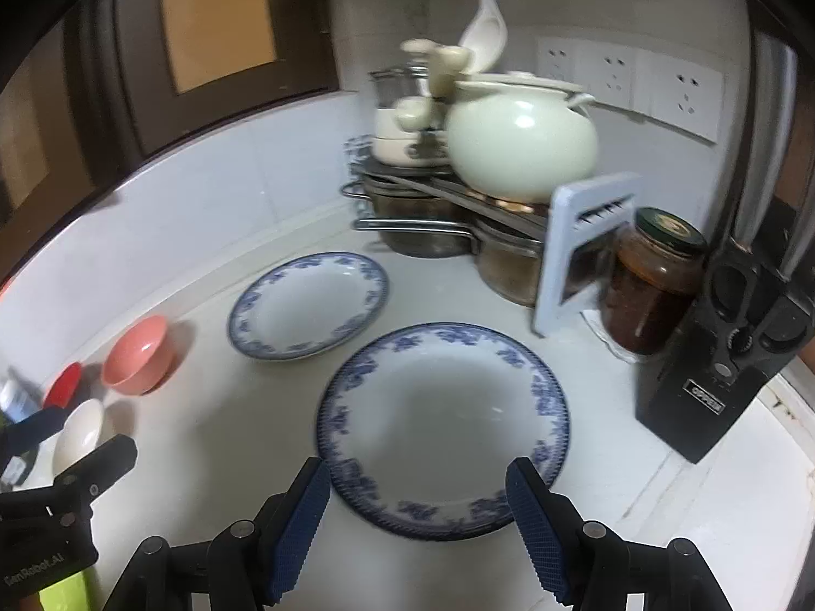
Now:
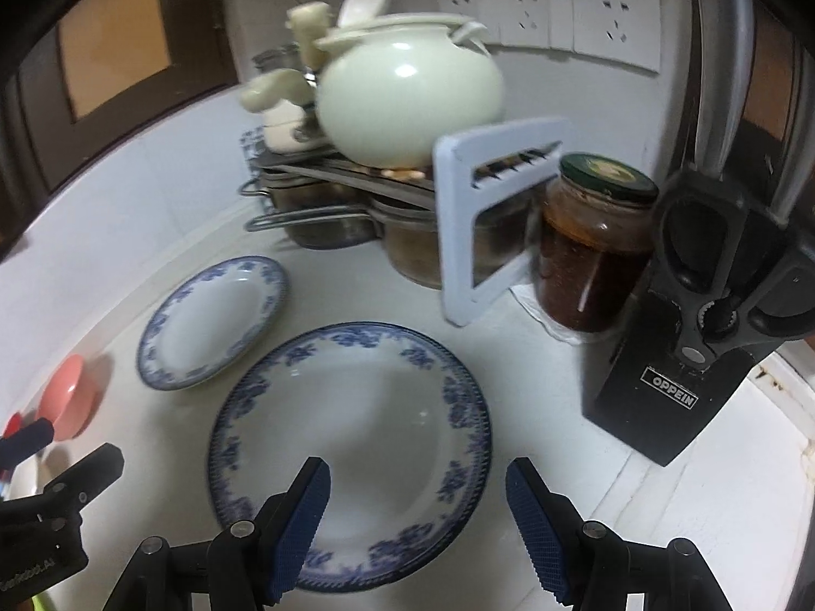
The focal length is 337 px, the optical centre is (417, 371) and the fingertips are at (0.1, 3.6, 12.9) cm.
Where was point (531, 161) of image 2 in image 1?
[610, 209]
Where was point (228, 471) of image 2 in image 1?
[337, 434]
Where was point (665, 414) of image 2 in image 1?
[698, 419]
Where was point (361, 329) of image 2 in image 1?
[461, 329]
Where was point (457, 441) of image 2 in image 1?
[542, 425]
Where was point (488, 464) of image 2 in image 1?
[567, 444]
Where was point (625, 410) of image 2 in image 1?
[668, 414]
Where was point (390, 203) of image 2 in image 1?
[497, 227]
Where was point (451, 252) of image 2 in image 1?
[551, 278]
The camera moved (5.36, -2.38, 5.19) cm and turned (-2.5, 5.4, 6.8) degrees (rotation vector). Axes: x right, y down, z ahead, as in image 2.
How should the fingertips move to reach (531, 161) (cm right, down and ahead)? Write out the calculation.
Match in image 1: (610, 209)
Lens distortion: too large to triangulate
Estimated depth: about 22.4 cm
Right of the camera: about 9.3 cm
Down from the camera: about -17.1 cm
From the fingertips = (right, down, depth) - fingertips = (9.3, -17.1, 22.4) - (0.1, 3.6, 12.9) = (9.2, -20.7, 9.5) cm
Between the fingers? no
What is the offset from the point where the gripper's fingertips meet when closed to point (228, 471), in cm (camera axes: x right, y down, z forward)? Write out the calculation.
Match in image 1: (337, 434)
Lens distortion: too large to triangulate
Estimated depth: about 21.1 cm
Right of the camera: about -13.9 cm
Down from the camera: about 7.3 cm
From the fingertips = (right, down, depth) - fingertips = (-13.9, 7.3, 21.1) - (0.1, 3.6, 12.9) = (-14.0, 3.7, 8.2) cm
Between the fingers? no
